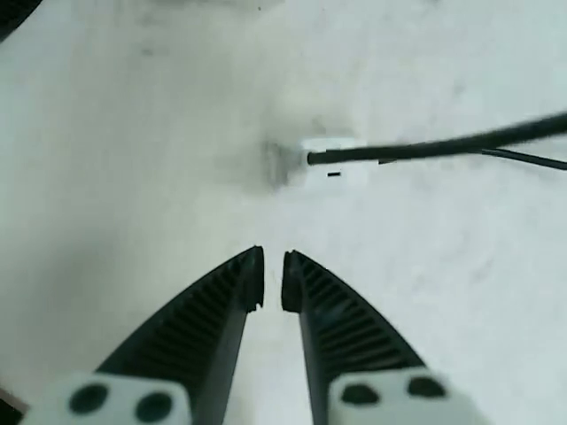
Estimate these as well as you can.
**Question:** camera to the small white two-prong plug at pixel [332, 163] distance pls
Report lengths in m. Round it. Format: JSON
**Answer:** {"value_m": 0.21}

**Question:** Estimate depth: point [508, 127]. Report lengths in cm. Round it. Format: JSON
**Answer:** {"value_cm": 23}

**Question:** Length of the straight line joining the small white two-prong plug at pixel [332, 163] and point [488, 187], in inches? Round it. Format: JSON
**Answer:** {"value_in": 4}

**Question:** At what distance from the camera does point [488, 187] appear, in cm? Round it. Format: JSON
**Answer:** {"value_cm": 23}

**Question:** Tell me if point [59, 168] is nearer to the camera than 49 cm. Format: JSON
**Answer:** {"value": true}

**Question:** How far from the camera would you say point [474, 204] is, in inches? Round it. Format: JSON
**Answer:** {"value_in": 9}

